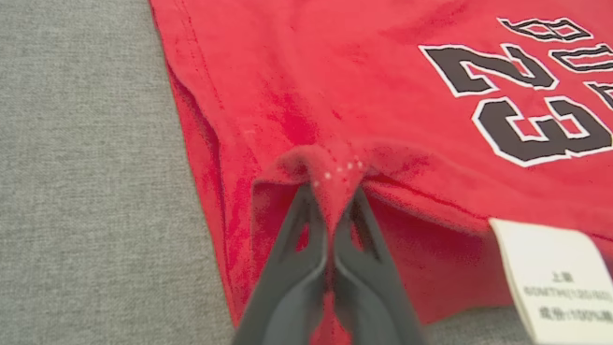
* **nearer of the spot at (x=60, y=254) and the spot at (x=201, y=21):** the spot at (x=60, y=254)
* **the spot at (x=201, y=21)–the spot at (x=487, y=342) distance:** 0.18m
* **the spot at (x=26, y=167) observed depth:** 0.16m
* **distance between the spot at (x=202, y=133) and the spot at (x=60, y=254):** 0.06m
* **Euclidean the spot at (x=26, y=167)–the spot at (x=314, y=82):** 0.12m
* **the spot at (x=202, y=133) depth value:** 0.18m
* **the spot at (x=314, y=82) depth from viewpoint:** 0.20m
* **sensor-to-spot at (x=487, y=342) distance:** 0.15m
